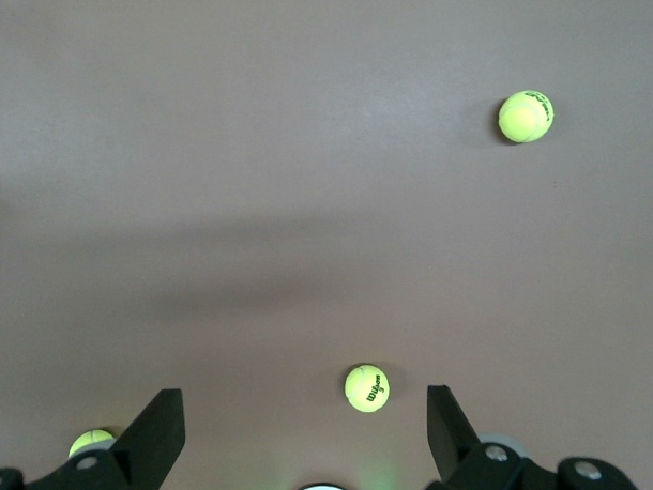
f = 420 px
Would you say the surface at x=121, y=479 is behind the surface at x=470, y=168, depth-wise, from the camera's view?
no
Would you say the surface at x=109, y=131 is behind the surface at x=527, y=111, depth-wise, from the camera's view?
yes
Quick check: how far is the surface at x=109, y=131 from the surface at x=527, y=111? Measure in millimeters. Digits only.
579
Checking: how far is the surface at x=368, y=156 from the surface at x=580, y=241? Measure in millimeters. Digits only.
343
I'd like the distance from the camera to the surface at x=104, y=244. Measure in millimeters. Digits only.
640
